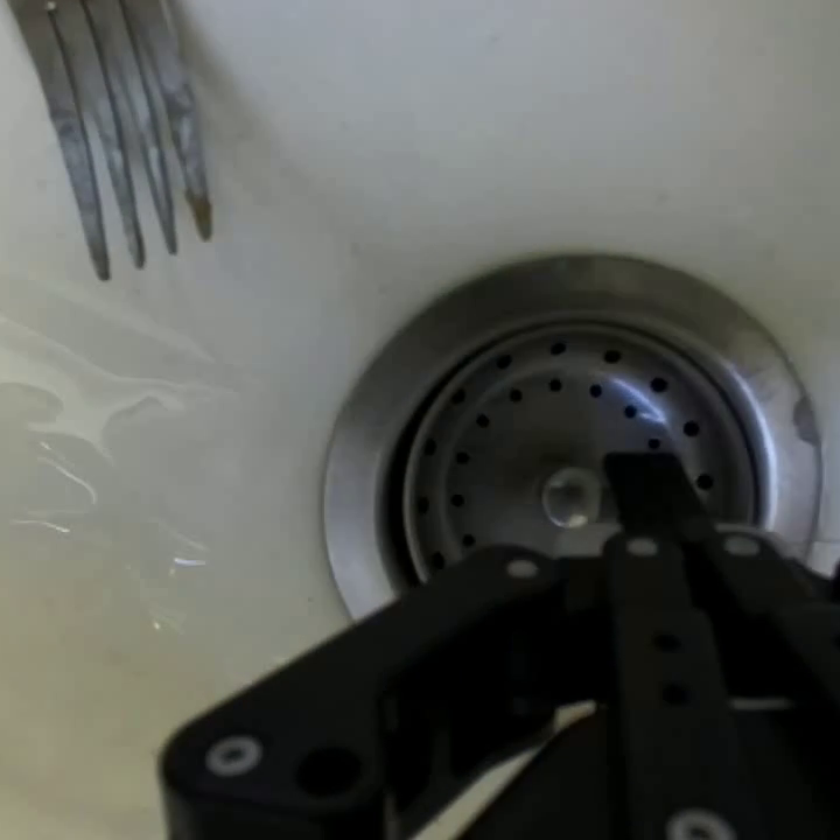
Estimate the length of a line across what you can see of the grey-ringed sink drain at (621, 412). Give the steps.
Actual span ≈ 10.3 cm
Endpoints: (327, 456), (801, 386)
Span in pixels = √((801 − 327)² + (456 − 386)²) = 479 px
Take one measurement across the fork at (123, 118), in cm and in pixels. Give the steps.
Actual span ≈ 2.4 cm
Endpoints: (58, 139), (193, 96)
Span in pixels = √((193 − 58)² + (139 − 96)²) = 142 px
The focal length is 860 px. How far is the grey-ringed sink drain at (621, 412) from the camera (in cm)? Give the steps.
Depth = focal length × actual span ÷ span in pixels = 860 × 10.3 ÷ 479 = 18.5 cm
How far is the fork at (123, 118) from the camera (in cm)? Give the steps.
Depth = focal length × actual span ÷ span in pixels = 860 × 2.4 ÷ 142 = 14.5 cm
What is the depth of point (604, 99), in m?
0.166
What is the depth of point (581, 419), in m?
0.187
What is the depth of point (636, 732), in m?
0.081
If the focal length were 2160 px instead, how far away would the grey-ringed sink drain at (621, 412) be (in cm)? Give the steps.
Depth = focal length × actual span ÷ span in pixels = 2160 × 10.3 ÷ 479 = 46.4 cm
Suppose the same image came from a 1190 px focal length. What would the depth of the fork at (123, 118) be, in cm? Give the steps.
Depth = focal length × actual span ÷ span in pixels = 1190 × 2.4 ÷ 142 = 20.1 cm
